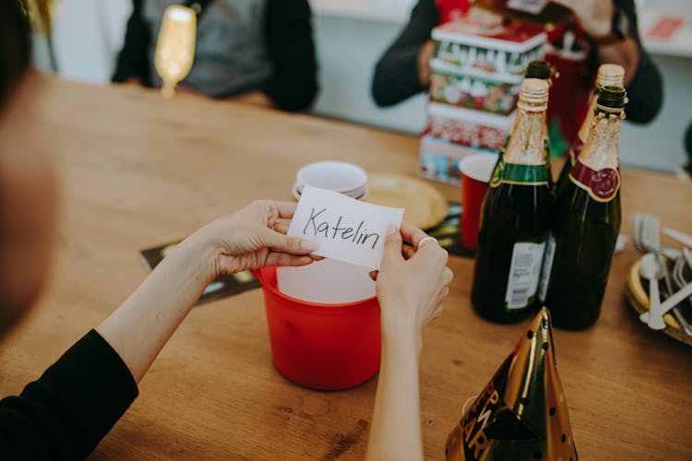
The Euclidean distance from the wrapped gift box seen at 489,46 to the white paper card seen at 343,226 measures 42.4 centimeters.
The green champagne bottle seen at 515,217 has a depth from the camera of 99.3 centimeters.
The camera is separated from pixel 434,211 by 123.1 centimeters.
Measured from the camera, pixel 343,369 is 91.6 centimeters away.
The distance from the camera to the wrapped gift box seen at 489,46 is 119.8 centimeters.
The camera is separated from the white paper card seen at 343,226 by 91.8 centimeters.
